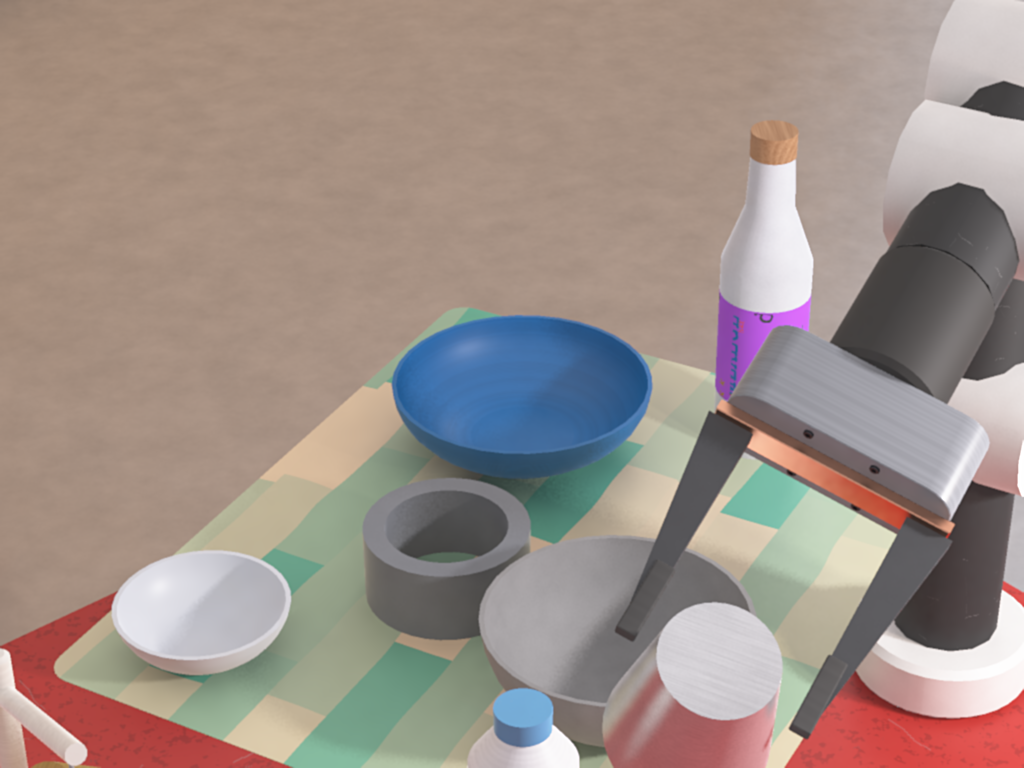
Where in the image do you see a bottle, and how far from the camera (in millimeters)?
[762,259], 1450 millimeters

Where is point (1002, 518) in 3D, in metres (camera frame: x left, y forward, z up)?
(-0.273, 1.257, -0.075)

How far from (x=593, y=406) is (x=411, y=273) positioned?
1523mm

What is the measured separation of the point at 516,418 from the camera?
156.5 centimetres

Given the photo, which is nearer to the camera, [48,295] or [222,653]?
[222,653]

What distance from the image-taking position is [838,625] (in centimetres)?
137.4

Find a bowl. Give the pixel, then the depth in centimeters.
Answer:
[201,611], 138.4 centimeters

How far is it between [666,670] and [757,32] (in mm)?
2913

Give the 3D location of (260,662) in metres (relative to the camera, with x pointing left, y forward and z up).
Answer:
(0.150, 1.348, -0.166)

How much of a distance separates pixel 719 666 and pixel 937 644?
0.384 metres

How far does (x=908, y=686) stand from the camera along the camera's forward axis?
50.86 inches

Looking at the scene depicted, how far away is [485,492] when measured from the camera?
141.2 cm

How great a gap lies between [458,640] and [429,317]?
5.328ft

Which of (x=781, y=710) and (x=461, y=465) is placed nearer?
(x=781, y=710)

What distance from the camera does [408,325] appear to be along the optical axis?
116.20 inches

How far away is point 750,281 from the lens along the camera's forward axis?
4.777ft

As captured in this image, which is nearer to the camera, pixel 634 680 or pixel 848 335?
pixel 634 680

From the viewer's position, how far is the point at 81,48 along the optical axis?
12.196 feet

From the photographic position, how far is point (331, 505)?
4.873 ft
